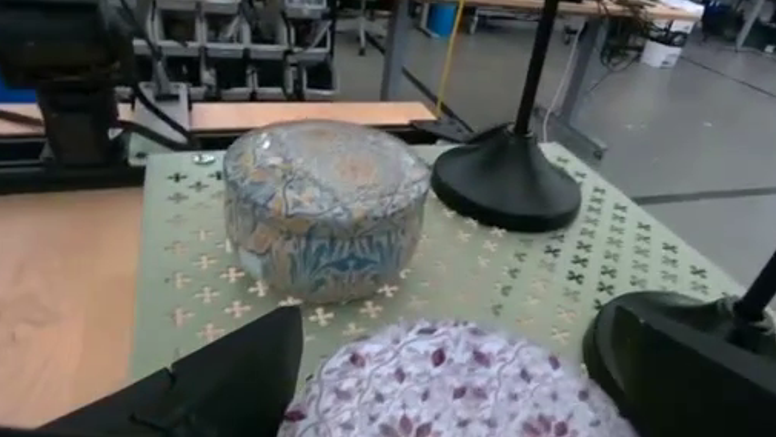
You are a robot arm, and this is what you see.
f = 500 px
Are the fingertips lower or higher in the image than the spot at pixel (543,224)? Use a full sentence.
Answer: In the image, the fingertips appear lower than the spot at pixel (543,224).
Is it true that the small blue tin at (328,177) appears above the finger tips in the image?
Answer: Yes.
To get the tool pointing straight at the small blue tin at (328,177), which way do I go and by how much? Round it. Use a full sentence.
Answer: Pointing the fingers straight at the small blue tin calls for a shift of 3 cm to the left and 2 cm up.
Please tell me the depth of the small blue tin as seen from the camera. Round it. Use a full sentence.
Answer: The distance from the camera to the small blue tin is 13 cm.
